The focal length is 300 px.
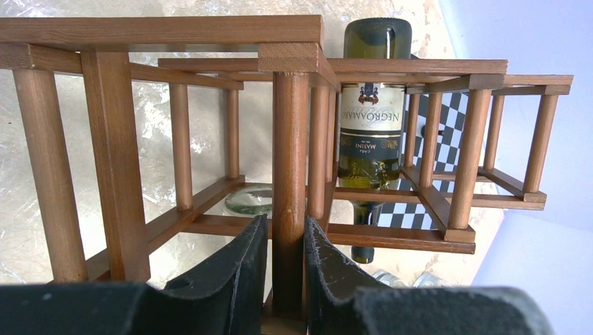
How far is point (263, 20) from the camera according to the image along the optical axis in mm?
95

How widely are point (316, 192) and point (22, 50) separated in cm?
16.4

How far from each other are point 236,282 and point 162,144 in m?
0.267

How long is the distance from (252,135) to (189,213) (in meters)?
0.156

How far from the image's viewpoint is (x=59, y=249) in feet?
0.419

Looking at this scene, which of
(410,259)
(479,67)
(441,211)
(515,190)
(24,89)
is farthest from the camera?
(410,259)

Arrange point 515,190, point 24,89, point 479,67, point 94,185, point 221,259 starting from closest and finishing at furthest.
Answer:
1. point 221,259
2. point 24,89
3. point 479,67
4. point 94,185
5. point 515,190

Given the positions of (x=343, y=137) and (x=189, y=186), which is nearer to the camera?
(x=189, y=186)

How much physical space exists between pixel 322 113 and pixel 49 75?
141 mm

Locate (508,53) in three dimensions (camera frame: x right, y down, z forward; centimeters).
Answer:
(39.0, -22.0, 55.9)

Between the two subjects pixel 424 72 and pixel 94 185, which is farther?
pixel 94 185

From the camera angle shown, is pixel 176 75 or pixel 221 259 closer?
pixel 221 259

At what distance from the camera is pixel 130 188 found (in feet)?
0.470

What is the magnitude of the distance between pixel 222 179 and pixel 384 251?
380 mm

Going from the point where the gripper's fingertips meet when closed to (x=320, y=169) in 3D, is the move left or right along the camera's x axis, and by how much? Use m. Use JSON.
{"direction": "right", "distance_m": 0.022}

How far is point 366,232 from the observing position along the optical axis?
22.3 centimetres

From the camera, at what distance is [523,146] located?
71.9 cm

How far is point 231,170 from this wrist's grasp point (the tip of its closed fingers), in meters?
0.199

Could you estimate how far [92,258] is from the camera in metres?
0.152

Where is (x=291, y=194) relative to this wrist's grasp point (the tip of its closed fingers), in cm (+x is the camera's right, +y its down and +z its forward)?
(0.4, -1.5, -3.6)

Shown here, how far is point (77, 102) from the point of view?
25.4 centimetres

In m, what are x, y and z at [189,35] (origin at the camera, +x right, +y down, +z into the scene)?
(-0.036, -0.044, 0.097)

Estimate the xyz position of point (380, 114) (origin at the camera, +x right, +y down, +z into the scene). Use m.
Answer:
(0.085, -0.060, 0.323)

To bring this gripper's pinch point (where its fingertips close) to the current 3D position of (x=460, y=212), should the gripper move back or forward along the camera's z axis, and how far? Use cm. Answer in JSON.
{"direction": "forward", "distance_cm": 5.8}

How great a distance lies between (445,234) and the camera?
0.681ft

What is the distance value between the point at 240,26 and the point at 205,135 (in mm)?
245

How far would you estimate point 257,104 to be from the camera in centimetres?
35.5
